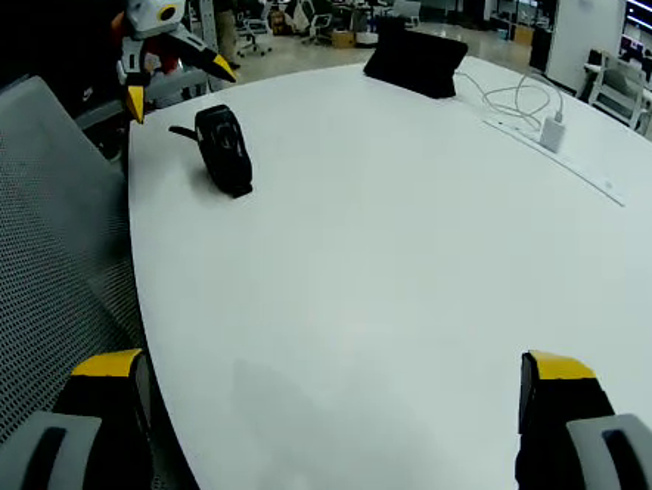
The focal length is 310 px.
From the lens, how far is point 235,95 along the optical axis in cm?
59.6

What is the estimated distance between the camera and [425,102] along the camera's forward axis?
548 millimetres

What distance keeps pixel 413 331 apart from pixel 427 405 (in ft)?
0.193

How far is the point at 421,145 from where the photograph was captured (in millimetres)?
418

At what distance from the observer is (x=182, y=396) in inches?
7.29

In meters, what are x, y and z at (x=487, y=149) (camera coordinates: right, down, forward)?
(0.246, -0.138, 0.414)

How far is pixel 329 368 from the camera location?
0.204m

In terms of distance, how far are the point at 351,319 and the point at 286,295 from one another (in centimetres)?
5.5

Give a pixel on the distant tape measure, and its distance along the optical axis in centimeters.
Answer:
(224, 146), 30.8 centimeters

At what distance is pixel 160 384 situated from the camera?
0.622 feet

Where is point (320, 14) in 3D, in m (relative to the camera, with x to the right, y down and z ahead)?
(-0.087, -3.995, 4.383)

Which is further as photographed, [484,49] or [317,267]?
[484,49]

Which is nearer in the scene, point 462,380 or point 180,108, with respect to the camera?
point 462,380

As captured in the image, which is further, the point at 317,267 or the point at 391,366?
the point at 317,267

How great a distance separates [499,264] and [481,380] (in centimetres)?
11.8

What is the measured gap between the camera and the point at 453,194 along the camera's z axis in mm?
337

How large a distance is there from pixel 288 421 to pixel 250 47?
542.6cm

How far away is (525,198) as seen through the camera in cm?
33.1
